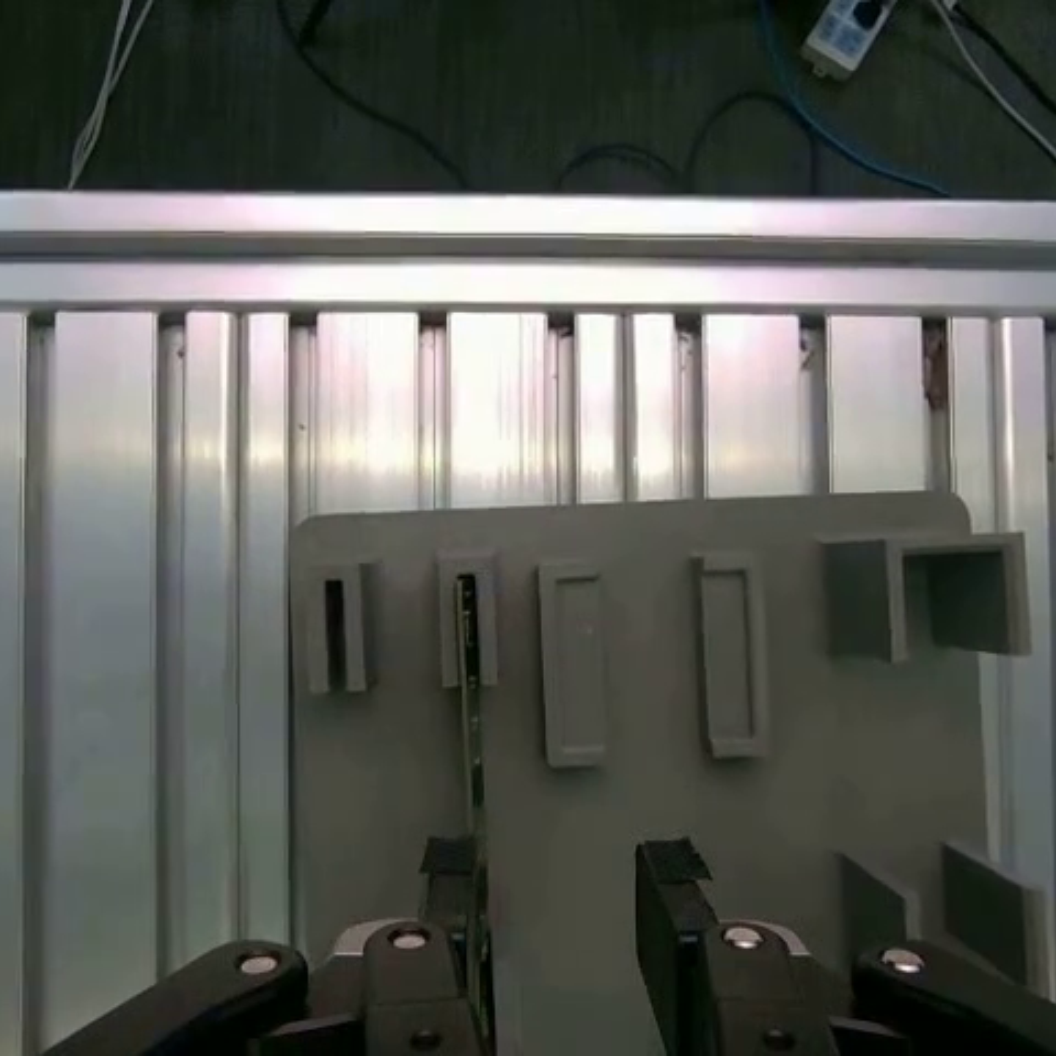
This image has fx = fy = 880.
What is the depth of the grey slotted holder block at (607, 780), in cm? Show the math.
Real span ≈ 20.8 cm
Edges: (294, 792), (982, 766)
Apparent span = sqrt((982 - 294)^2 + (792 - 766)^2) = 688 px
Depth = focal length * real span / apparent span = 880 * 20.8 / 688 = 26.6 cm
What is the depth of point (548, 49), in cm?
111.8
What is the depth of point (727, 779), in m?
0.260
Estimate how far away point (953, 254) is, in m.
0.278
